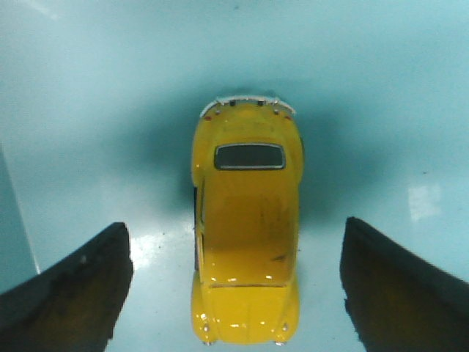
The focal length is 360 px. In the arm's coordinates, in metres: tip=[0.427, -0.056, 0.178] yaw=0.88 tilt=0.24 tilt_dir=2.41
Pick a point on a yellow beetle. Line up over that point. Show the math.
Yellow beetle: pixel (245, 228)
Going straight down, the gripper lands at: (233, 256)
Gap right in the picture ≈ 0.005 m
Gap up in the picture ≈ 0.010 m
Picture right, in the arm's axes = (cos(yaw), sin(yaw)) = (cos(0.88), sin(0.88)) = (0.637, 0.771)
Picture up, in the arm's axes = (-sin(yaw), cos(yaw)) = (-0.771, 0.637)
Move = gap right × picture right + gap up × picture up = 0.005 × (0.637, 0.771) + 0.010 × (-0.771, 0.637) = (-0.005, 0.010) m
Target = tip + move = (0.427, -0.056) + (-0.005, 0.010) = (0.422, -0.046) m
Length of the move = √((-0.005)² + 0.010²) = 0.011 m
Lined up already (within 0.02 m)? 0.011 < 0.02, so yes
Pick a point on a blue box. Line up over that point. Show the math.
Blue box: pixel (110, 89)
Going straight down, the gripper lands at: (233, 256)
Gap right in the picture ≈ -0.053 m
Gap up in the picture ≈ 0.058 m
Picture right, in the arm's axes = (cos(yaw), sin(yaw)) = (cos(0.88), sin(0.88)) = (0.637, 0.771)
Picture up, in the arm's axes = (-sin(yaw), cos(yaw)) = (-0.771, 0.637)
Move = gap right × picture right + gap up × picture up = -0.053 × (0.637, 0.771) + 0.058 × (-0.771, 0.637) = (-0.078, -0.004) m
Target = tip + move = (0.427, -0.056) + (-0.078, -0.004) = (0.349, -0.060) m
Length of the move = √((-0.078)² + (-0.004)²) = 0.078 m
Lined up already (within 0.02 m)? 0.078 ≥ 0.02, so no
